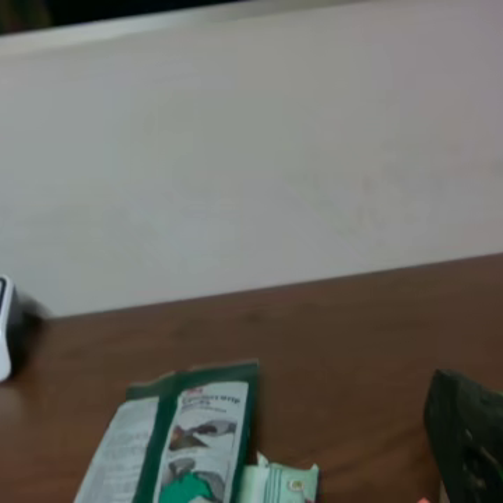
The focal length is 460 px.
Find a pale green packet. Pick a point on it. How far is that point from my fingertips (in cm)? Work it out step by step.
Where the fingertips would meet: at (187, 415), depth ≈ 9.5 cm
Pale green packet: at (274, 482), depth ≈ 30.8 cm
Forward = object depth − fingertip depth = 30.8 − 9.5 = 21.3 cm
Right of the fingertips ≈ 5.9 cm
Down from the fingertips ≈ 12.4 cm
Distance = √(forward² + right² + down²) = √(21.3² + 5.9² + 12.4²) = 25.3 cm
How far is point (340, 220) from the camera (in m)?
0.630
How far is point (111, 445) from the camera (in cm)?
37.8
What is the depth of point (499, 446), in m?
0.074
